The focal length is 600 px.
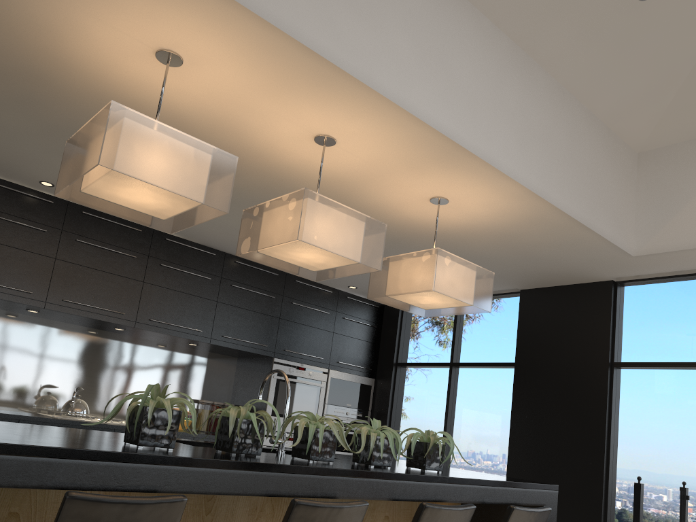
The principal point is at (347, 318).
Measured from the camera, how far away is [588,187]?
4003 mm

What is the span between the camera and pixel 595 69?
3.74 m

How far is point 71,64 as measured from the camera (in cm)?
281

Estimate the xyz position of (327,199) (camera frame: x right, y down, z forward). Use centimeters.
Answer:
(-10, -57, 286)

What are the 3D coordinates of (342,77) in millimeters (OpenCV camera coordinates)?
(-22, -1061, 2645)

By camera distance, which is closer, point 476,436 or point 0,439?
point 0,439

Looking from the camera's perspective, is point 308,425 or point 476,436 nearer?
point 308,425

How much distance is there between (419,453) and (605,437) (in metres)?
2.34

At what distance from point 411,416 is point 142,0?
16.4 feet

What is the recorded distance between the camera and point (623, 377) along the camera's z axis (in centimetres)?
488

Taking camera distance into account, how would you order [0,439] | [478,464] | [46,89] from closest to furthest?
[0,439]
[46,89]
[478,464]

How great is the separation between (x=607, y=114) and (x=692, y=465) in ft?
8.50

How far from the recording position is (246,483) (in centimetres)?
214

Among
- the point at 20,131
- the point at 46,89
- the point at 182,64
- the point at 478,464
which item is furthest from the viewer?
the point at 478,464

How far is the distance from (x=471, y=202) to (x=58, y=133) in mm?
2549

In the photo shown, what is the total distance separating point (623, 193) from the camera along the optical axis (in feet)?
14.3

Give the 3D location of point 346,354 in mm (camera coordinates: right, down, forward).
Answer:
(-19, 396, 6601)

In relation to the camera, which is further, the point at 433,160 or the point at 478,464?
the point at 478,464

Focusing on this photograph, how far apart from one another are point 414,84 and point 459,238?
176 centimetres

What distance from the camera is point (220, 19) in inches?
92.9

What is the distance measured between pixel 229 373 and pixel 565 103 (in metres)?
4.18

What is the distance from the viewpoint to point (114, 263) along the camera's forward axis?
16.3 ft

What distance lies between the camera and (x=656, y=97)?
13.1 ft
